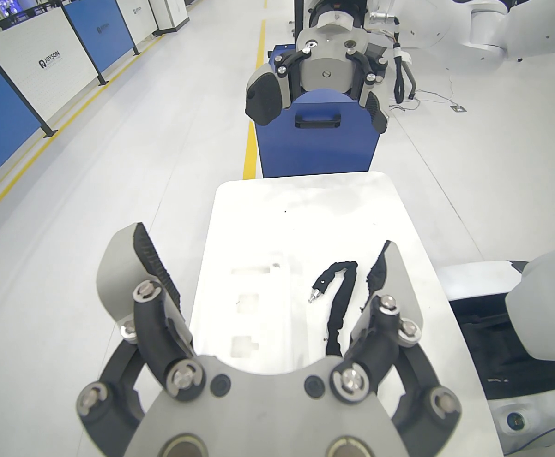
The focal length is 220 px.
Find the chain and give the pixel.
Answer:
(339, 296)

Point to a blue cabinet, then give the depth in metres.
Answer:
(317, 140), 0.745 metres

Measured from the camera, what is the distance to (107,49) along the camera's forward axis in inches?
129.94

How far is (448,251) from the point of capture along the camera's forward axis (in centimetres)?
124.3

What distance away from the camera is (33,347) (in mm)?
1037

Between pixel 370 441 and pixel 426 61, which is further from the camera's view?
pixel 426 61

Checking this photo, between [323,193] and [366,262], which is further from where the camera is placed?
[323,193]

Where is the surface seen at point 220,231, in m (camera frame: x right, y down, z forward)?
(-0.170, 0.010, 0.660)

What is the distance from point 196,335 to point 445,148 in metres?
2.198

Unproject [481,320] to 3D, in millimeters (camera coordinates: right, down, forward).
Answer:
(733, 330, 761)

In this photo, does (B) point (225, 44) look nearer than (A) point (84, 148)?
No

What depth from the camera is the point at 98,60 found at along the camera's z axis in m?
3.134

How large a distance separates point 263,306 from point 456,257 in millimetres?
1254

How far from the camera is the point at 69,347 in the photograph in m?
1.038

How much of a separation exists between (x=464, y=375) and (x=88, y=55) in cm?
498.7

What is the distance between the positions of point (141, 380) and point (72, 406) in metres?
0.361

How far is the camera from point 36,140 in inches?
91.72

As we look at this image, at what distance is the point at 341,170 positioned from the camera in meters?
0.828

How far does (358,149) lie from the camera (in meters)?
0.761
